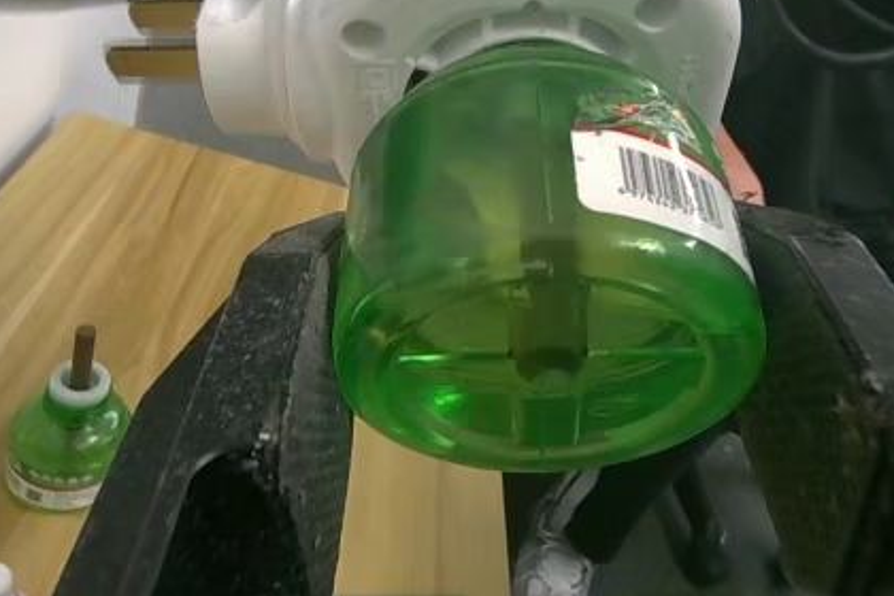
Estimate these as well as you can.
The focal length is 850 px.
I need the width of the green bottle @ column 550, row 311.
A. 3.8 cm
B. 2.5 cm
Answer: A
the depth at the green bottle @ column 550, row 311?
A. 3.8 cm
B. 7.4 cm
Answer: B
